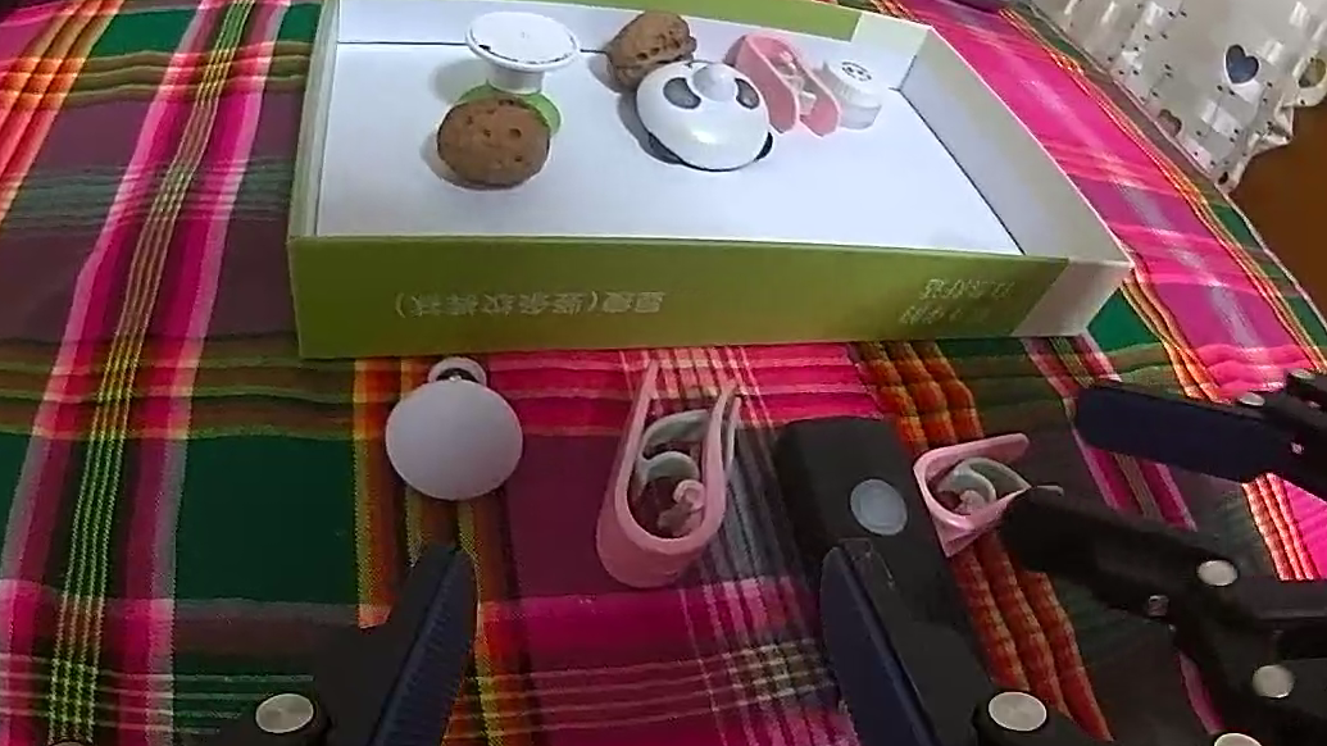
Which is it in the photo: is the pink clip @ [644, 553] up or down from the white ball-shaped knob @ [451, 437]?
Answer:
down
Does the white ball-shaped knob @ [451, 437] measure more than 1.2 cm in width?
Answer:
yes
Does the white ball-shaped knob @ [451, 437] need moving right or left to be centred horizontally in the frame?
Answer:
right
